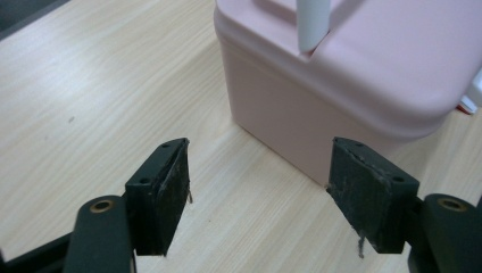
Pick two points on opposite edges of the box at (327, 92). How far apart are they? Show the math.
Real size ≈ 16.6 cm
Edges: (227, 92), (464, 92)
Apparent size = 464 - 227 = 237 px
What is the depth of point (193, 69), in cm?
31.7
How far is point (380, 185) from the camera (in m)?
0.071
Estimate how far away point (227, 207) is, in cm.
23.8
